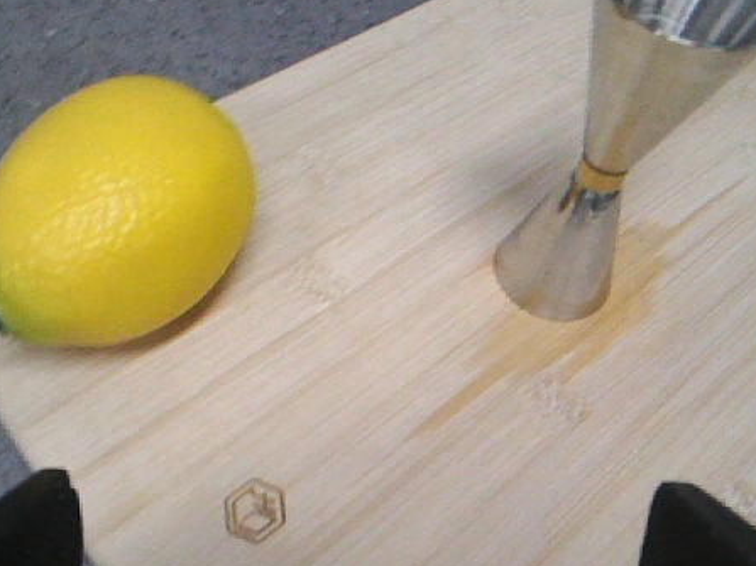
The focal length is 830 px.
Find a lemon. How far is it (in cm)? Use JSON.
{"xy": [115, 208], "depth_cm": 21.1}
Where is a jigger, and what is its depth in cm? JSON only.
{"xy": [690, 2], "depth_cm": 21.4}
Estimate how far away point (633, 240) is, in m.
0.303
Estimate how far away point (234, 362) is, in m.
0.252
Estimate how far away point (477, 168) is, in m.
0.316
